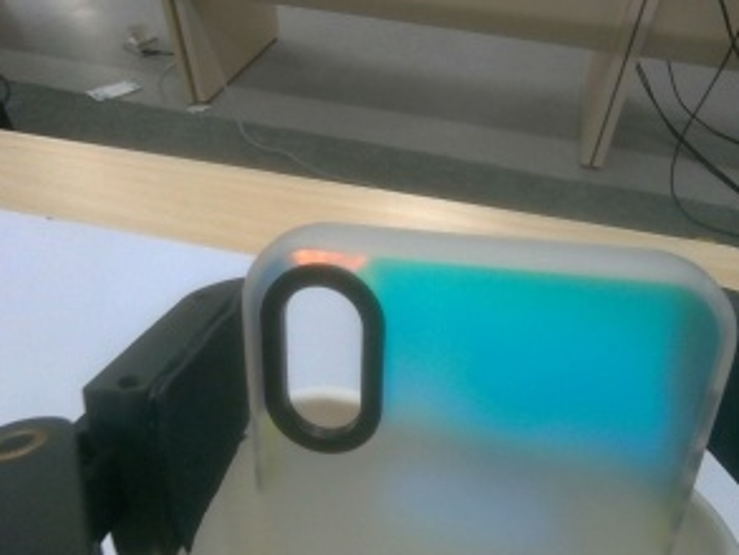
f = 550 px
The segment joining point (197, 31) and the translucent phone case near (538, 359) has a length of 1.76 m.
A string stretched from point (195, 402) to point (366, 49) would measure 2.17 m.
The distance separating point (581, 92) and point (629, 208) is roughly 0.68 m.
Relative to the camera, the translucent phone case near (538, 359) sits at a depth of 0.07 m.
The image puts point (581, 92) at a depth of 1.89 m.
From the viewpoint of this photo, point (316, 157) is 1.55 m away.
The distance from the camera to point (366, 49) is 2.06 m.
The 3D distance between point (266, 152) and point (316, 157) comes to 0.14 m.
